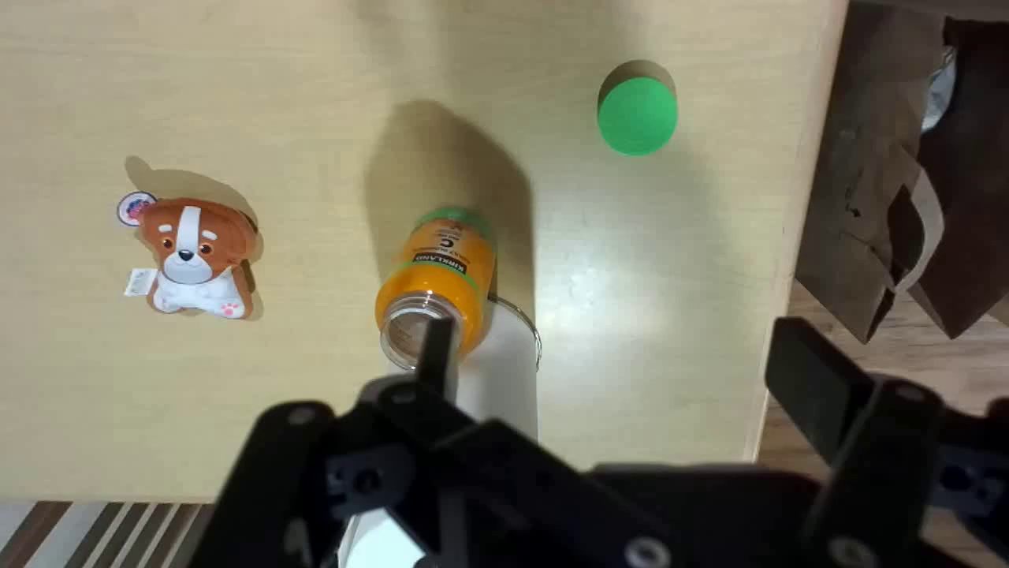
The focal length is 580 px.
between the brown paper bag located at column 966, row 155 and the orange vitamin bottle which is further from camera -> the brown paper bag
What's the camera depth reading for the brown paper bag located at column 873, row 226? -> approximately 20.7 inches
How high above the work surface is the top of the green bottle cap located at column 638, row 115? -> approximately 0.7 inches
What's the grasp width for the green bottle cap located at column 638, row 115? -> approximately 2.7 inches
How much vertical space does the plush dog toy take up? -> approximately 2.4 inches
